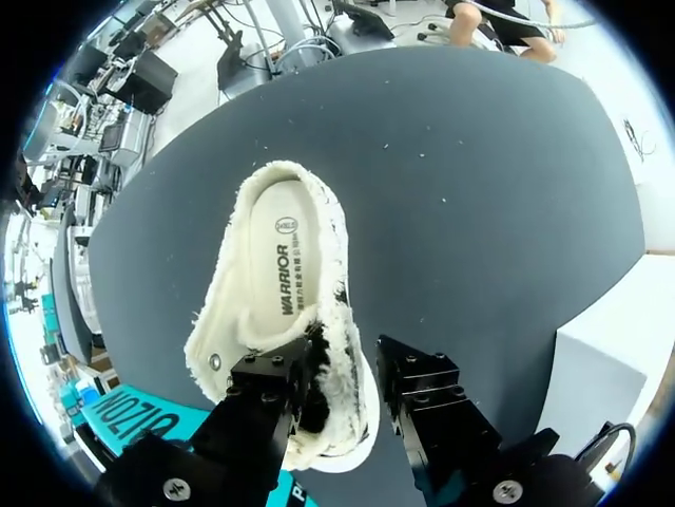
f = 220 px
(1) Estimate how far from the lens the spot at pixel (x=435, y=283) is. (in cm)
Solution: 16.6
(2) Which one's nearer, the spot at pixel (x=178, y=198) or the spot at pixel (x=475, y=110)?
Solution: spot at pixel (x=475, y=110)
(3) Along the viewing direction, how far away is the spot at pixel (x=489, y=354)? (in cm)
Solution: 16.1
(4) The spot at pixel (x=489, y=354) to the spot at pixel (x=435, y=283), how far? (in cm)
Solution: 9.4
(5) what depth is the spot at pixel (x=461, y=252) at
(in cm)
Solution: 16.3
